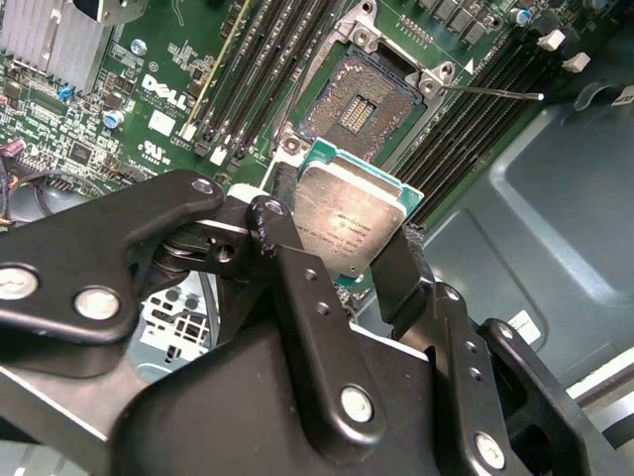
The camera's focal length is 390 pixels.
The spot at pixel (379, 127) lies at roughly 23.5 centimetres from the camera.
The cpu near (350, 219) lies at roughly 14.3 centimetres from the camera.
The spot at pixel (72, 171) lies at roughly 24.9 centimetres from the camera.
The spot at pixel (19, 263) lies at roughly 6.2 centimetres from the camera.
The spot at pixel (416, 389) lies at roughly 8.5 centimetres from the camera.
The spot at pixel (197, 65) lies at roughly 21.6 centimetres from the camera.
